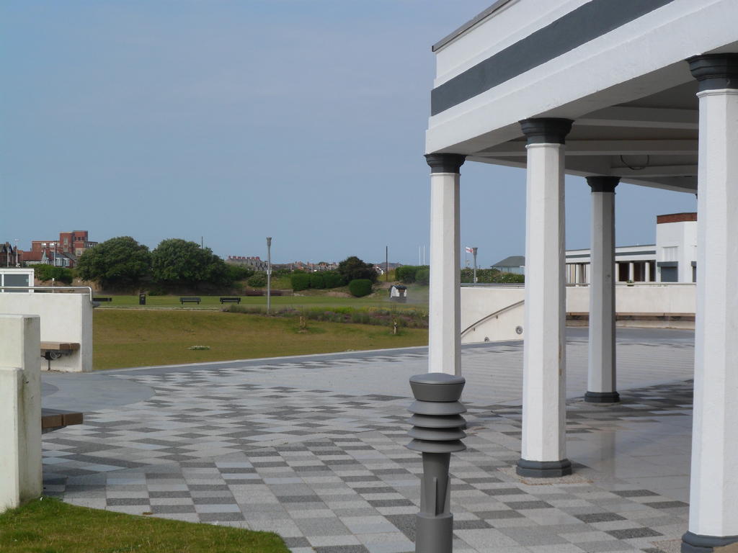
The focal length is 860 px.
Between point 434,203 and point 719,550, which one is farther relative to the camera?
point 434,203

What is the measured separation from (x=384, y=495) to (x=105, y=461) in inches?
123

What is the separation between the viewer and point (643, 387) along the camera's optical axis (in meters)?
15.7

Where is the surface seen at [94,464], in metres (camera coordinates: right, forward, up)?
(-2.76, 8.66, -1.89)

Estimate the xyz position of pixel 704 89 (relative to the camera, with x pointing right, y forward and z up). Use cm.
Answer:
(226, 579, 126)

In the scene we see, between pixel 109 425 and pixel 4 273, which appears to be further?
pixel 4 273

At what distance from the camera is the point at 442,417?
454cm

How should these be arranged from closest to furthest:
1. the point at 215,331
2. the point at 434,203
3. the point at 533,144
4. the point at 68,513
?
1. the point at 68,513
2. the point at 533,144
3. the point at 434,203
4. the point at 215,331

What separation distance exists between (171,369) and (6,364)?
1221cm

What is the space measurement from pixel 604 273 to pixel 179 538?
8443 millimetres

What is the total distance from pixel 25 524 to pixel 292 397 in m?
7.97

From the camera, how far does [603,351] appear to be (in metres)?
12.9

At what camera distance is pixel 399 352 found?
23.2 metres

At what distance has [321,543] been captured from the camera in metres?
6.03

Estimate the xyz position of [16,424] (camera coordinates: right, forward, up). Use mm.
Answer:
(-2813, 6863, -1181)

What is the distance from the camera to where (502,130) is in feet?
29.8

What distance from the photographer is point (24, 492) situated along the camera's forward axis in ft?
22.7

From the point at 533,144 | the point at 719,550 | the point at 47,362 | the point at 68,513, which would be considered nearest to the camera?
the point at 719,550

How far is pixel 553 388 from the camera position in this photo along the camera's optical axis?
823 cm

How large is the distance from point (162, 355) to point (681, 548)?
69.8 ft

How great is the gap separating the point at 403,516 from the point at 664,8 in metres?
4.34

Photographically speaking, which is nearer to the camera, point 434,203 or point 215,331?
point 434,203

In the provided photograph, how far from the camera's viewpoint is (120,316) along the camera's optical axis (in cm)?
3778
